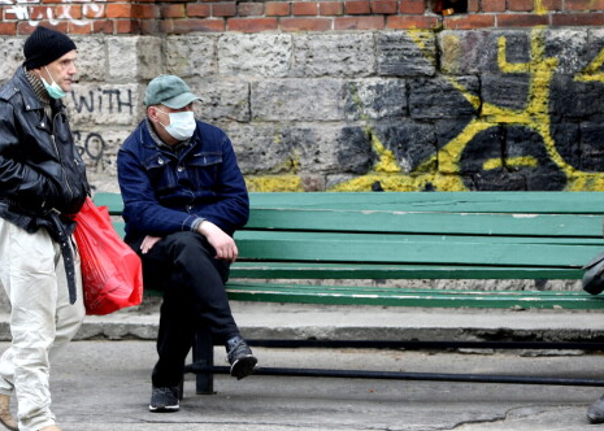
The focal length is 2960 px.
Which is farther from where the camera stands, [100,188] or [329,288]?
[100,188]

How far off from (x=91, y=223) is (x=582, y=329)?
15.9 ft

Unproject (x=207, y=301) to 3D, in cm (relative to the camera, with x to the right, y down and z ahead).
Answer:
(-42, 38, 1313)

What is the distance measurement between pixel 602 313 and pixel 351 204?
329 centimetres

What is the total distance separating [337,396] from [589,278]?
1625mm

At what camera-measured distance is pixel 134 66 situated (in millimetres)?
18231

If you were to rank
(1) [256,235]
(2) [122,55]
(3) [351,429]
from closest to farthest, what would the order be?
(3) [351,429]
(1) [256,235]
(2) [122,55]

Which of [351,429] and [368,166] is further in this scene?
[368,166]

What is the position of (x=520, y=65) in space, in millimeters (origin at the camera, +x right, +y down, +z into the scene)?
(1347, -926, 18300)

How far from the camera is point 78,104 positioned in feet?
60.4

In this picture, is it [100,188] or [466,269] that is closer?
[466,269]

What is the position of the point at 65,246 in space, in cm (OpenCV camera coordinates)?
(-97, 13, 1219)

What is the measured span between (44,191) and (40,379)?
0.76 m

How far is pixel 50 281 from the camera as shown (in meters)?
12.0

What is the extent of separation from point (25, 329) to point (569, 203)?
3.79 metres

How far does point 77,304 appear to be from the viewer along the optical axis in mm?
12403

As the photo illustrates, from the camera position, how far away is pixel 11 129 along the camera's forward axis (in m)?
12.0

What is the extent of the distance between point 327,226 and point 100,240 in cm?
243

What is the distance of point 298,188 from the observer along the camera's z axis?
18.9 meters

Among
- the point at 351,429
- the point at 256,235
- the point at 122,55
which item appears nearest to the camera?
the point at 351,429

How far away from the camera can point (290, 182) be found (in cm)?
1888

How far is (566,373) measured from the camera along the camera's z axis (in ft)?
49.9

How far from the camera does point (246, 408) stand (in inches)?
542
